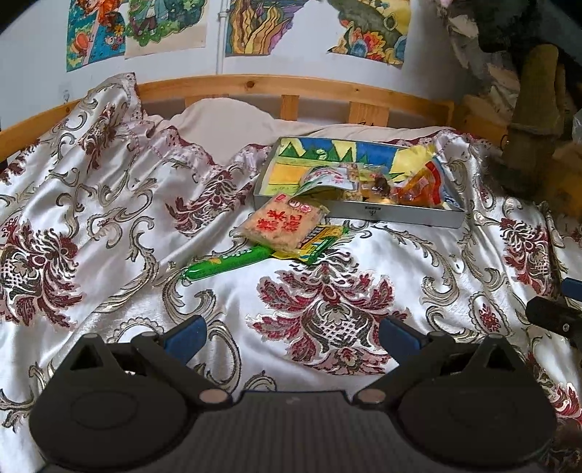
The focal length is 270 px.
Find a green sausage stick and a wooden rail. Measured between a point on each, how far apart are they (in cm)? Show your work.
Green sausage stick: at (226, 263), depth ≈ 29.8 cm
Wooden rail: at (254, 85), depth ≈ 58.7 cm
Gap across the image ≈ 44.0 cm
Depth gap = 58.7 − 29.8 = 28.9 cm
Straight-line distance = √(gap across the image² + depth gap²) = √(44.0² + 28.9²) = 52.6 cm
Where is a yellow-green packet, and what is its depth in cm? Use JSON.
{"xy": [314, 243], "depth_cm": 32.9}
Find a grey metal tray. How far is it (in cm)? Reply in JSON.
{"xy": [400, 215], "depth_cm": 38.6}
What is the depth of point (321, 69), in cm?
62.4
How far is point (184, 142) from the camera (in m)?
0.506
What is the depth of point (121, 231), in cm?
28.8
